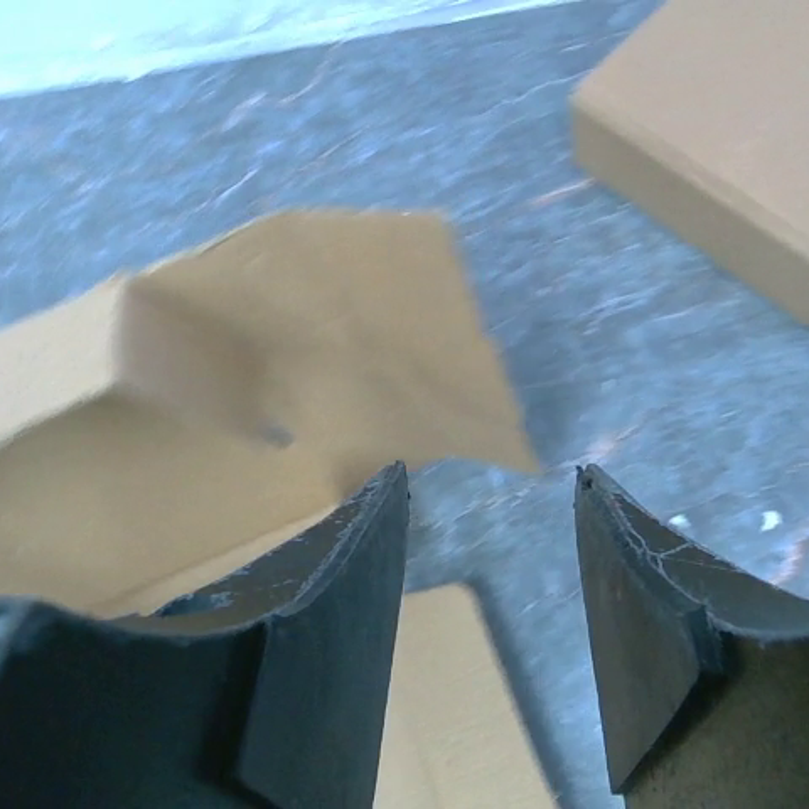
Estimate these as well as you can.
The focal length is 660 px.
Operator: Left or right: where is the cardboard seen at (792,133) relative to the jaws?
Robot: Right
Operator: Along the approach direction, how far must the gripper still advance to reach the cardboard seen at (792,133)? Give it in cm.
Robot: 24.7 cm
